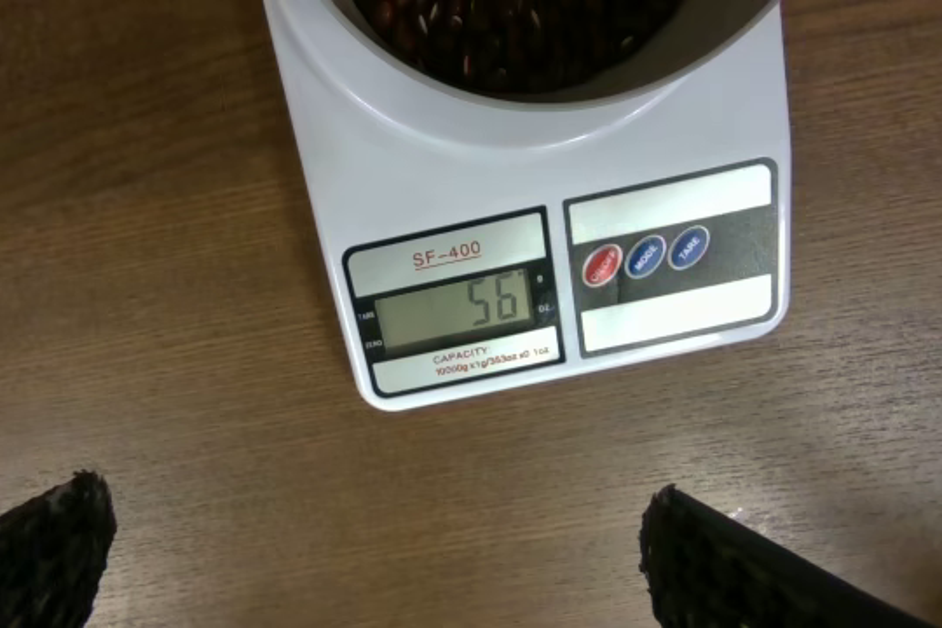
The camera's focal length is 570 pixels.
Query: From the jaws, how far left or right is the white scale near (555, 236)?
A. 2.2 inches left B. 2.2 inches right
Result: B. 2.2 inches right
Query: How far away along the pointing direction is the white scale from the gripper fingertips?
A. 9.1 inches B. 4.3 inches
Result: B. 4.3 inches
